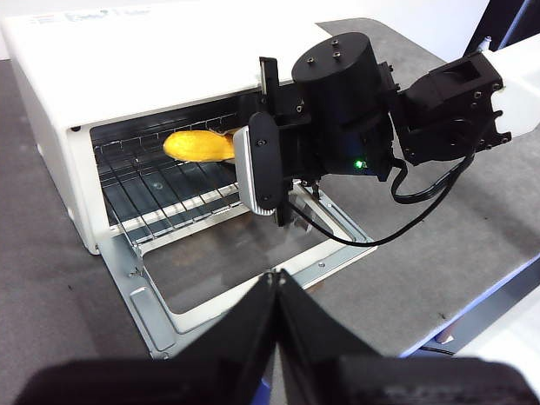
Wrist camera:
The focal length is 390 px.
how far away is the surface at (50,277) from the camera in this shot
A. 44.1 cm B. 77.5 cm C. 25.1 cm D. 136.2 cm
A
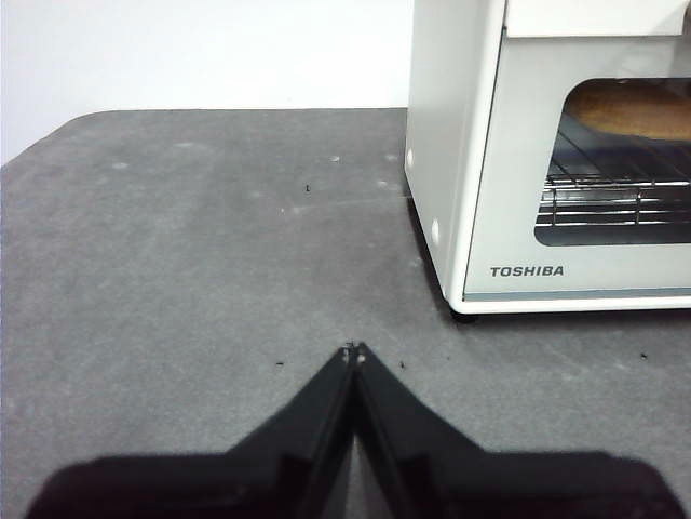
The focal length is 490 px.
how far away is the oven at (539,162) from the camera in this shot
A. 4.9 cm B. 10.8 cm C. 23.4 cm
C
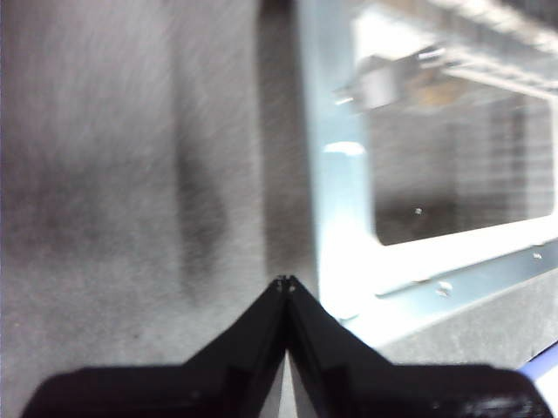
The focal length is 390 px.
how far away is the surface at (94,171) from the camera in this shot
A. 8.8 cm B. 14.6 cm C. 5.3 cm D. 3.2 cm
B
